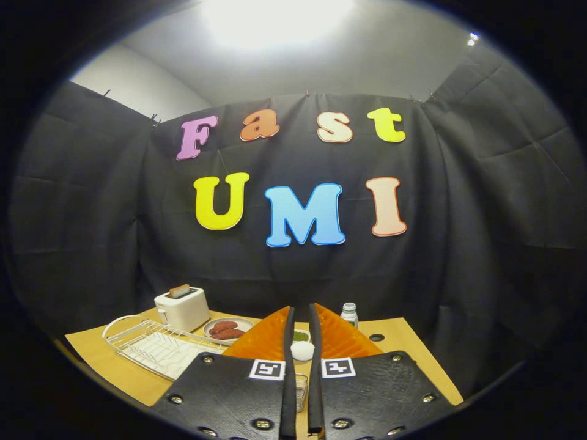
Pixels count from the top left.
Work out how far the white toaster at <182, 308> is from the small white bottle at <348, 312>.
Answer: 55.4 cm
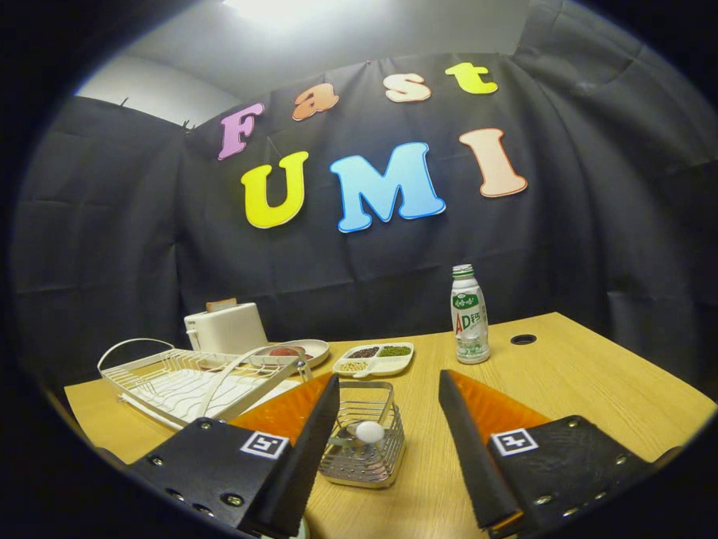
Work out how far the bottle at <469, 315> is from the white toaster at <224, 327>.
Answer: 55.5 cm
